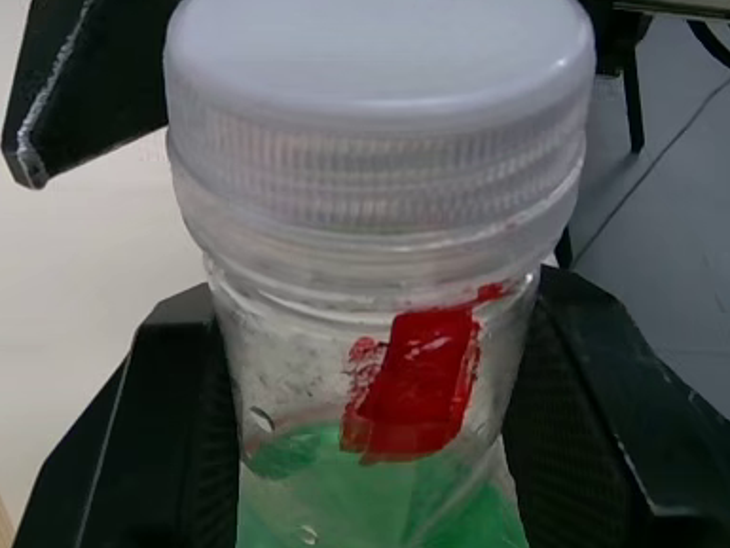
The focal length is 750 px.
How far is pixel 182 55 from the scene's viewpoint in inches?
2.28

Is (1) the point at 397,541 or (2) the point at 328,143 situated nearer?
(2) the point at 328,143

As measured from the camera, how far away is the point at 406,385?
0.07 meters

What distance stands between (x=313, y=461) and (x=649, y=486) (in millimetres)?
32

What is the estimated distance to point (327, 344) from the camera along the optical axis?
66mm

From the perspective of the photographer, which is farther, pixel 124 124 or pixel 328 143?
pixel 124 124

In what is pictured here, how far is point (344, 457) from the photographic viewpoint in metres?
0.08

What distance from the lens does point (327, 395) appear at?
0.231 ft

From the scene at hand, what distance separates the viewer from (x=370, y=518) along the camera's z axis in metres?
0.08

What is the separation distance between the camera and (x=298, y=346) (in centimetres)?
6.7

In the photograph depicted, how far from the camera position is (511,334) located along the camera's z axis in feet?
0.24

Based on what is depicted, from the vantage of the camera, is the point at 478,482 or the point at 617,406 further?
the point at 478,482

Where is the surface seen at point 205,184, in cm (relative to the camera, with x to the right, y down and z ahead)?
(-1.3, -0.7, 6.0)

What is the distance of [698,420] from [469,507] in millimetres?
36

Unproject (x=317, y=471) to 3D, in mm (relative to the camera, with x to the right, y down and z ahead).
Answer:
(-5, 20, 78)

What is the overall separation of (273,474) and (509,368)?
2.7 cm

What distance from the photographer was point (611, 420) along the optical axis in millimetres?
64

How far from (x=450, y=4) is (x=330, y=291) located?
0.089 ft

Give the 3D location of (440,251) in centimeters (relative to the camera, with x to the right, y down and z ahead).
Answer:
(0.6, -0.2, 6.0)

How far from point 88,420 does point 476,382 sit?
0.04 m
